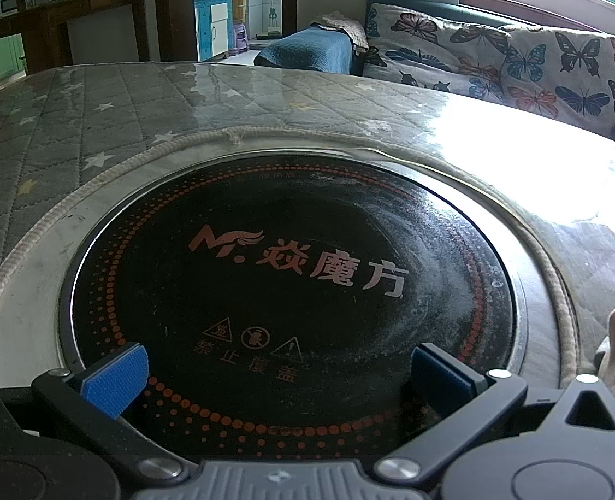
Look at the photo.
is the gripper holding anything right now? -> no, nothing between its fingers
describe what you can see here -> an open gripper with blue pads is over a black round panel with reddish dots and chinese writing, set into a table. the table has a grey quilted-looking cover with stars on it, and bright light is glaring off the right side. behind it there's seating with a butterfly print and something blue, plus a doorway to another room.
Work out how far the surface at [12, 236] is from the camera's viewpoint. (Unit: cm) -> 19.9 cm
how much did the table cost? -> can't tell from the photo
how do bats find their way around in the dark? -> many of them make high-pitched calls and listen for the echoes.
